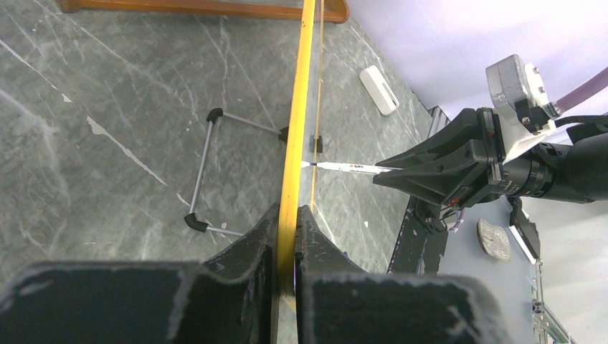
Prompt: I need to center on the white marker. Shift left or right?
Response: right

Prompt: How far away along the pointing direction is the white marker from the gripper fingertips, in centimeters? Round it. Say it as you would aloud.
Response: fifteen centimetres

